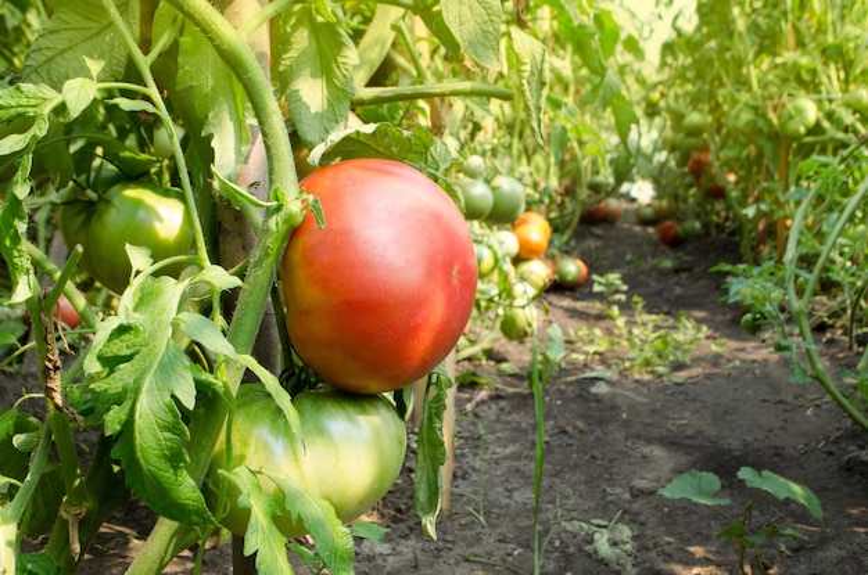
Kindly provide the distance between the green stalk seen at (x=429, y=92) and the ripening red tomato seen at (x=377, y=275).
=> approximately 153 millimetres
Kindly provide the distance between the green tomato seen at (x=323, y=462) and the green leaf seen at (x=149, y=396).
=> approximately 103 millimetres
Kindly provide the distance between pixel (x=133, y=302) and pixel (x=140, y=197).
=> approximately 196 millimetres
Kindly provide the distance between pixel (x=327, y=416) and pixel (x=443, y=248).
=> approximately 87 millimetres
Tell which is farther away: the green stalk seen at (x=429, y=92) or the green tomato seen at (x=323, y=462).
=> the green stalk
